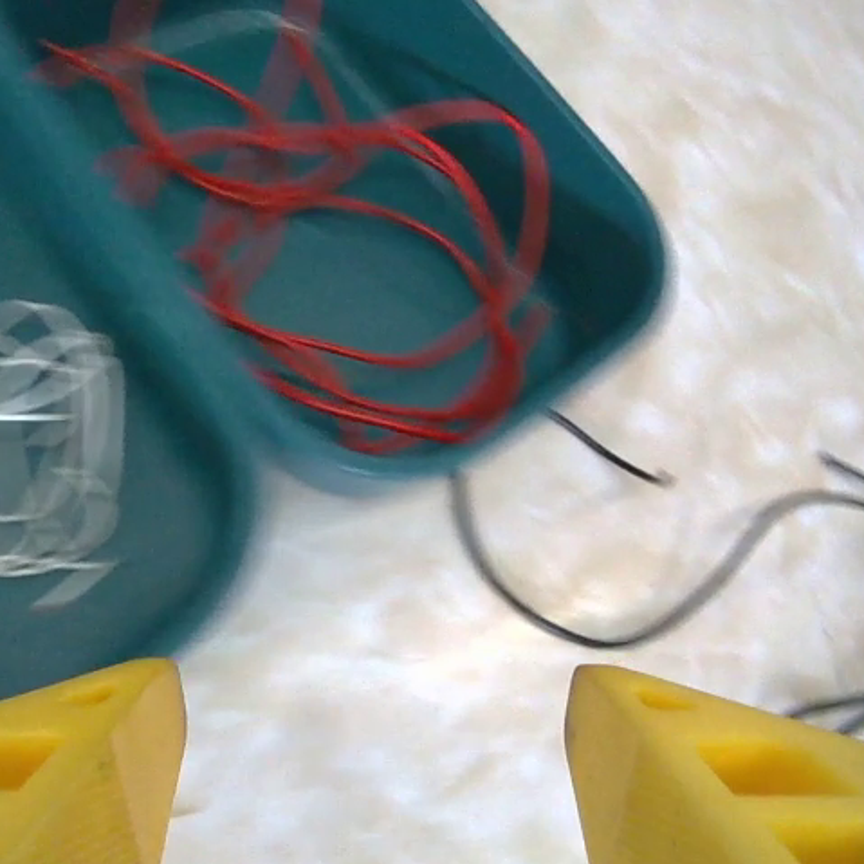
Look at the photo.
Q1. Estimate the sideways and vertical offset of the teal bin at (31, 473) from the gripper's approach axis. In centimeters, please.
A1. 11cm left, then 4cm down

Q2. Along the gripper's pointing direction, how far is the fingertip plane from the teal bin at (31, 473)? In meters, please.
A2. 0.14m

